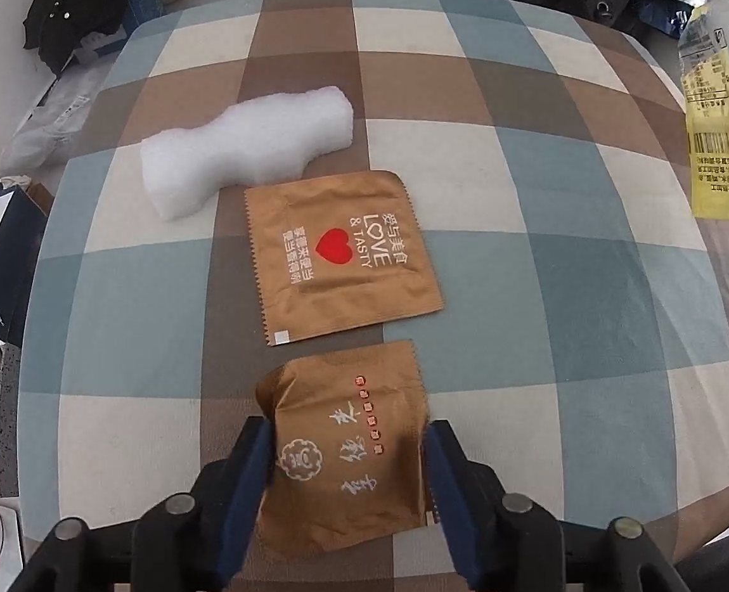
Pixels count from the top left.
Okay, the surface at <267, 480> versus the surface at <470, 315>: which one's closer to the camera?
the surface at <267, 480>
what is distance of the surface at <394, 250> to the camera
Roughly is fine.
143 mm
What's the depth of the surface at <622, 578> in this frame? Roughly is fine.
46 mm
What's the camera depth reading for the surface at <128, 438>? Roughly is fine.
114 mm
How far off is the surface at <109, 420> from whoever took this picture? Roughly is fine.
115 mm
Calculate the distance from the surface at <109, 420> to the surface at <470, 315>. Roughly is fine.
138 mm
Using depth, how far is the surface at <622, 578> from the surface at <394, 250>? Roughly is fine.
124 mm
